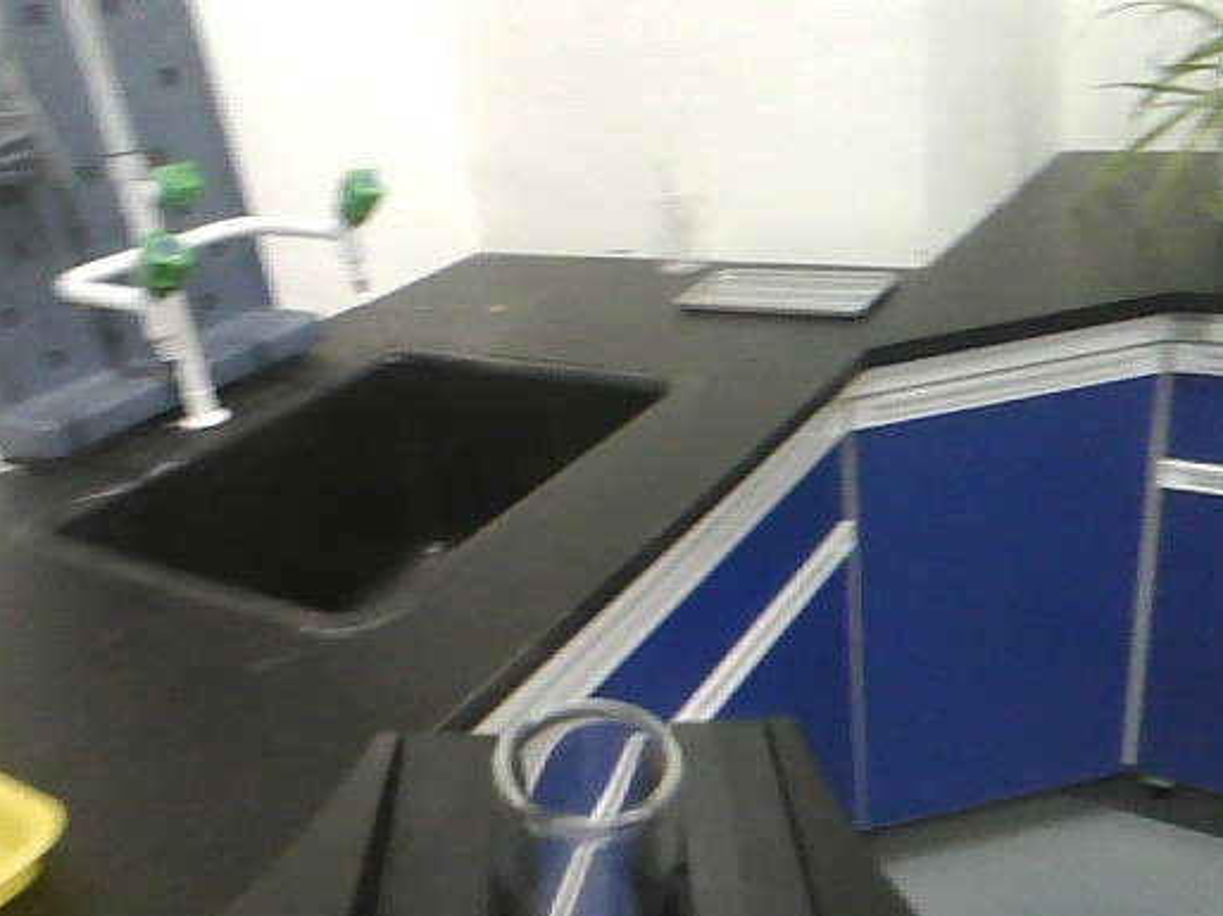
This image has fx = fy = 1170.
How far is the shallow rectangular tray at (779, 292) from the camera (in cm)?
141.3
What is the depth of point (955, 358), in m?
1.276
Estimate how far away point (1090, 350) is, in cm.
130.7
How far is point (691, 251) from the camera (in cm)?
158.6
